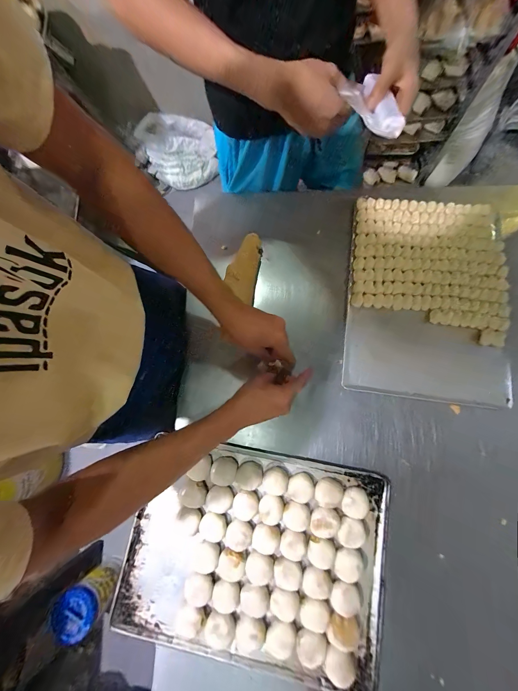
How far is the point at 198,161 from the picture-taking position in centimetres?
172.0

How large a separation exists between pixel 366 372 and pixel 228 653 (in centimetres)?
57.4

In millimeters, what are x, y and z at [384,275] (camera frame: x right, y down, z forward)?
(288, -160, 579)

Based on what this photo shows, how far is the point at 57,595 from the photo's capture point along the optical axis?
1.076 meters

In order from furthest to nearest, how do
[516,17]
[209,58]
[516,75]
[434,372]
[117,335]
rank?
[516,75]
[516,17]
[434,372]
[209,58]
[117,335]

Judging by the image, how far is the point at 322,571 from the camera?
45.3 cm

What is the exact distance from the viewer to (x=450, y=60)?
3.475 ft

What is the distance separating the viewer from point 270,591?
45.7cm

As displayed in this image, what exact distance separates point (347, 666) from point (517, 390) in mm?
598

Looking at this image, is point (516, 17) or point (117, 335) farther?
point (516, 17)

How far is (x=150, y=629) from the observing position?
46.7 cm

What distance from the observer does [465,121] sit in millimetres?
1390

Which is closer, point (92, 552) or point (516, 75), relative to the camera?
point (92, 552)

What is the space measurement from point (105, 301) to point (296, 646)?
0.631m

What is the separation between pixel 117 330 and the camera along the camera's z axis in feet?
1.086

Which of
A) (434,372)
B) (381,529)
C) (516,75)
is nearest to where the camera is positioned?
(381,529)

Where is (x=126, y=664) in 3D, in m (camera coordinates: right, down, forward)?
(-0.639, 1.535, 1.249)

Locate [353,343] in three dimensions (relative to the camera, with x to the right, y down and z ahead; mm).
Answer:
(212, -5, 566)

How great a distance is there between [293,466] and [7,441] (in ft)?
1.403

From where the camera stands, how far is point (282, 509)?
48.3 cm

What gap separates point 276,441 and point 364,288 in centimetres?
39.0

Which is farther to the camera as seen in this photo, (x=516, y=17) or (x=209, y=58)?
(x=516, y=17)

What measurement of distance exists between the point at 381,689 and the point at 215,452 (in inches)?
19.38
